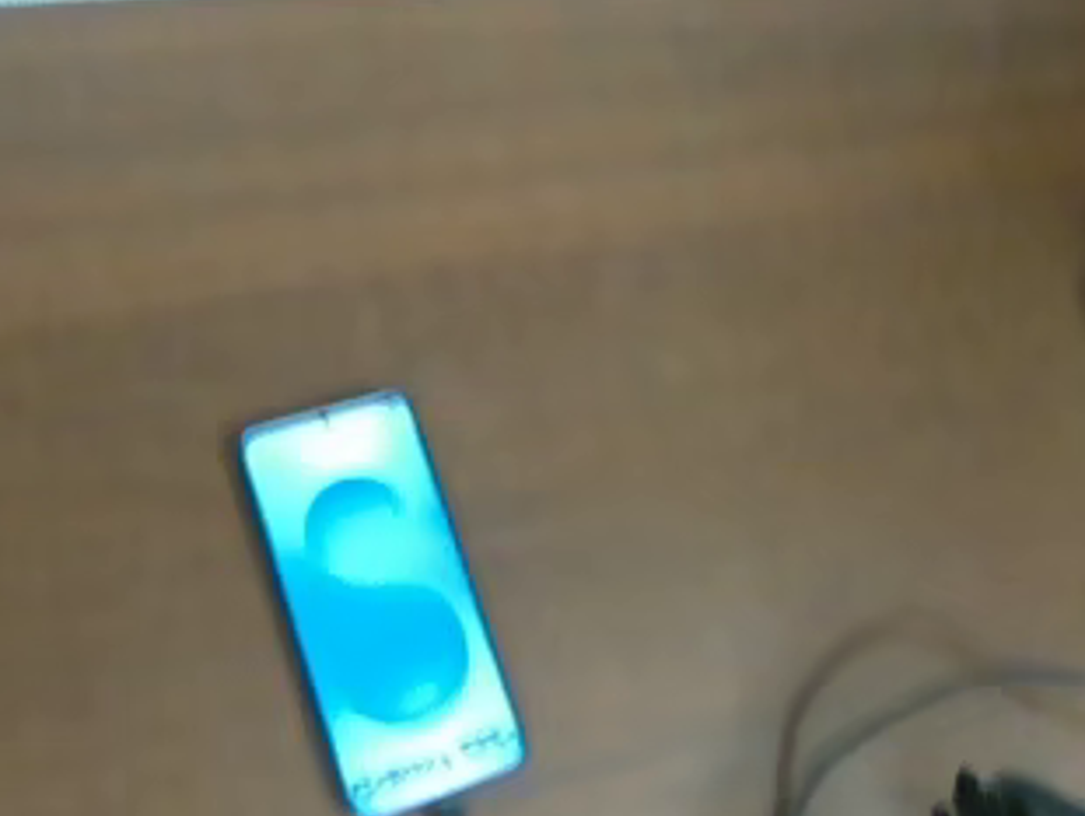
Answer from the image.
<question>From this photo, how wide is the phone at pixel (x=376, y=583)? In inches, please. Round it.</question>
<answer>Roughly 3 in.</answer>
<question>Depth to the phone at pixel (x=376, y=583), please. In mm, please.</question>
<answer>Roughly 453 mm.</answer>
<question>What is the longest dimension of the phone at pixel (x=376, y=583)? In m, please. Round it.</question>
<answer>Roughly 0.16 m.</answer>
